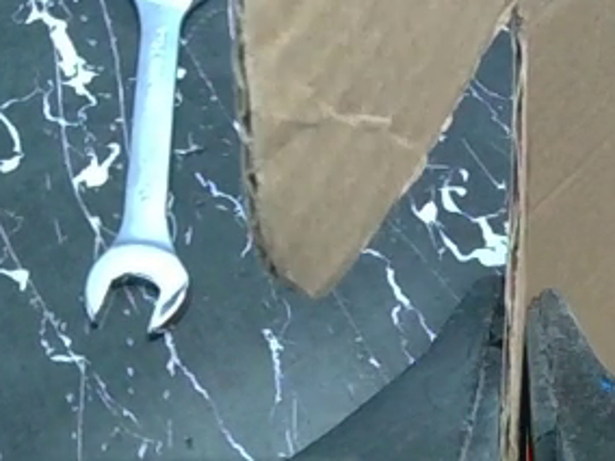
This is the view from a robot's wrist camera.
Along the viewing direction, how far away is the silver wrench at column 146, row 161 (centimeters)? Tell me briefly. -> About 37.5 cm.
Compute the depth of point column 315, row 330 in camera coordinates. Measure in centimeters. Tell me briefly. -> It's roughly 34.6 cm from the lens.
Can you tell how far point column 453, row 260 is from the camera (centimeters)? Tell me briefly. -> It's about 36.1 cm away.
